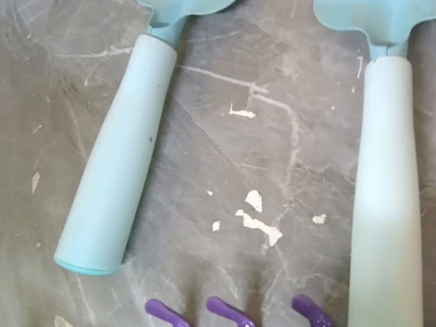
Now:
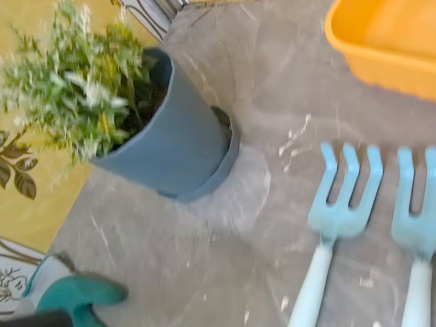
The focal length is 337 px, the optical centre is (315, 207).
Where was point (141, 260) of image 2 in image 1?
out of view
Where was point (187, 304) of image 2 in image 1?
out of view
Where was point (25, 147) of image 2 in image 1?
out of view
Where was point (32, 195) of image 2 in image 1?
out of view
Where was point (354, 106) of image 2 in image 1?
out of view
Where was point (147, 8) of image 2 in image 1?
out of view
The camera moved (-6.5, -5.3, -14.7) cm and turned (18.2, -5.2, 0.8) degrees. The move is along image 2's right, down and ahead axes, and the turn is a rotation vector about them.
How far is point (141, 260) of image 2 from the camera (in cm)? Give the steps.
Same point in image 1: out of view, so can't triangulate
Estimated depth ≈ 41.9 cm
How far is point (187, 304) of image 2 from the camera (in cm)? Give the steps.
Same point in image 1: out of view, so can't triangulate
Estimated depth ≈ 36.6 cm
